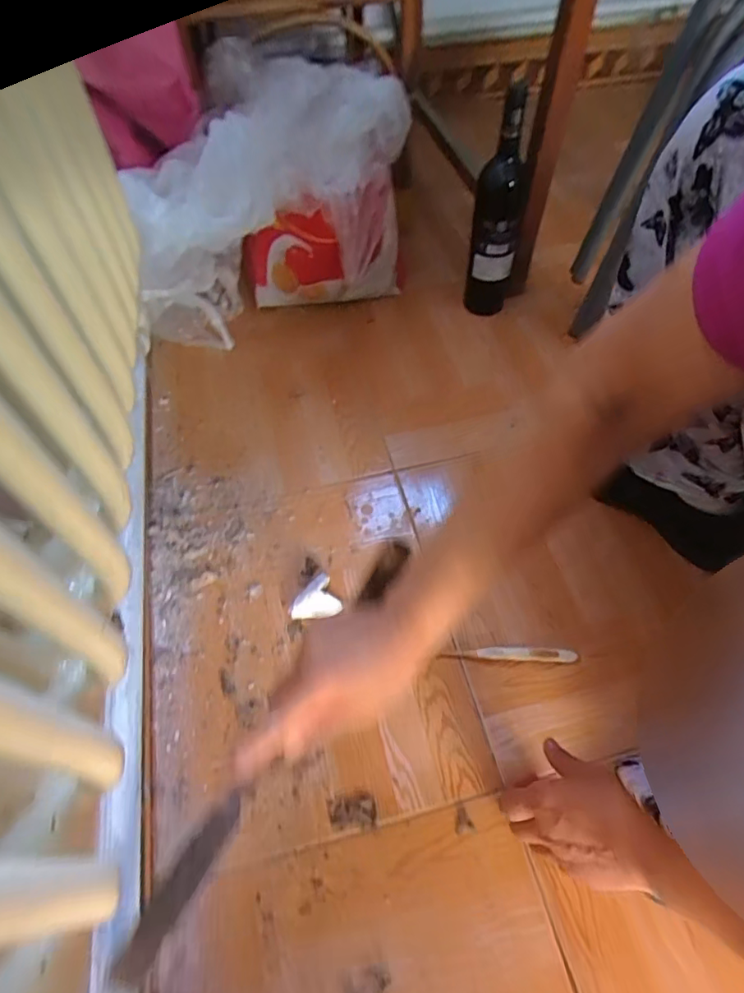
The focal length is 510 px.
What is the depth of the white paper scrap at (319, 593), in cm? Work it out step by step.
Endpoints: (291, 619), (337, 596)
True size ≈ 6.0 cm
Size in pixels = √((337 − 291)² + (619 − 596)²) = 51 px
Distance from the camera = focal length × true size / size in pixels = 510 × 6.0 / 51 = 60.0 cm
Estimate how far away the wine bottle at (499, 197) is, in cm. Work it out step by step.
Endpoints: (514, 81), (489, 316)
True size ≈ 37.3 cm
Size in pixels = √((514 − 489)² + (316 − 81)²) = 236 px
Distance from the camera = focal length × true size / size in pixels = 510 × 37.3 / 236 = 80.6 cm
